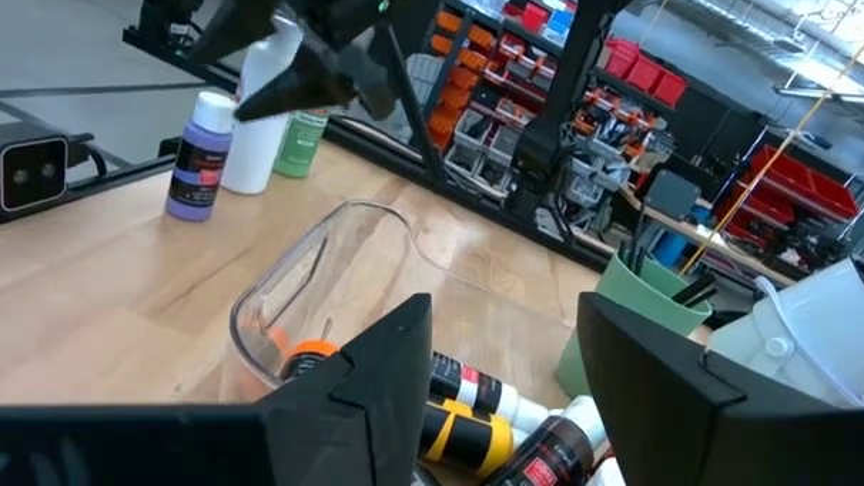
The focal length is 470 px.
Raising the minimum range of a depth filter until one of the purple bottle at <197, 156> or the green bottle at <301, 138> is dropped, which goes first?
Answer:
The purple bottle.
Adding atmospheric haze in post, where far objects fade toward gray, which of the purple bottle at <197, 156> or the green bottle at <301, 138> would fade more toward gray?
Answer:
The green bottle.
